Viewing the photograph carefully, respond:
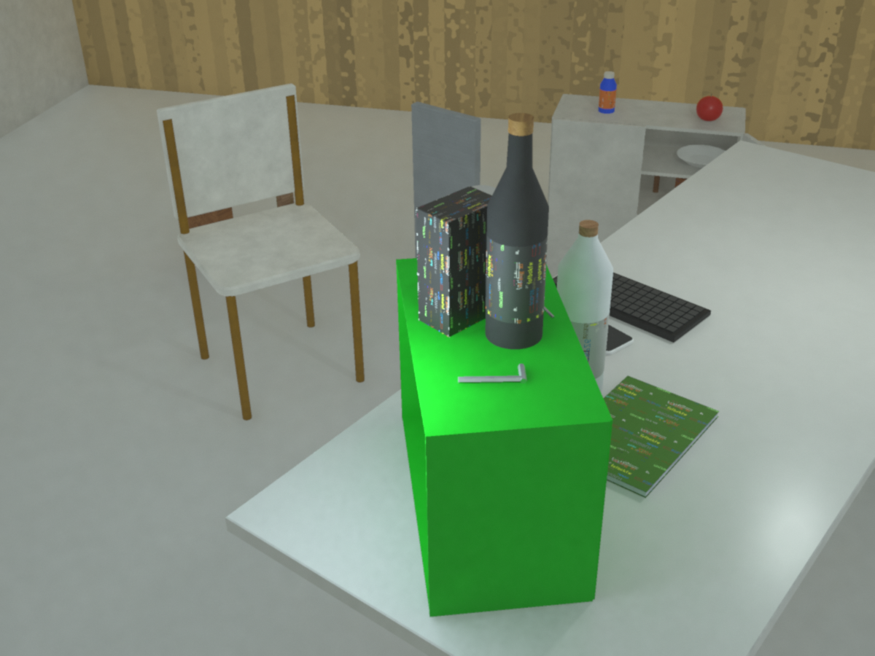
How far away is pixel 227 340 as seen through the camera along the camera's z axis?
11.329 feet

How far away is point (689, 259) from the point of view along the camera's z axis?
7.055 feet

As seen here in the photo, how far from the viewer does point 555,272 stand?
132.74 inches

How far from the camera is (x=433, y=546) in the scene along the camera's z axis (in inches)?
49.96

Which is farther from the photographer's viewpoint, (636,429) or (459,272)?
(636,429)

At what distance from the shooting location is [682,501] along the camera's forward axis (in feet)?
4.981

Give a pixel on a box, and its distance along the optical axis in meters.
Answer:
(452,260), 1.296 meters

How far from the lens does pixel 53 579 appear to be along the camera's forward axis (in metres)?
2.537

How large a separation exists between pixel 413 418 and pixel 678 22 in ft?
11.722

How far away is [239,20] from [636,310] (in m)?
3.899

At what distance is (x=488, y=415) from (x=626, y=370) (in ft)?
2.155

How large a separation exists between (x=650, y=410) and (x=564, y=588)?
0.447 meters

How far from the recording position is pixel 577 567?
131.8 centimetres

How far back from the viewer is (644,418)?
5.475 ft

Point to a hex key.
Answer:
[496,378]

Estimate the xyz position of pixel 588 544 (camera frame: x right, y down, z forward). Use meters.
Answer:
(0.192, 0.274, 1.298)

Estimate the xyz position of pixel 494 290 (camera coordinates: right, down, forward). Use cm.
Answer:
(7.2, -4.8, 129.5)

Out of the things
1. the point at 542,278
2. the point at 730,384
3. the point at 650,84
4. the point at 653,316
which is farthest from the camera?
the point at 650,84

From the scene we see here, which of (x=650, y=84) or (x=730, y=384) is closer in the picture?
(x=730, y=384)
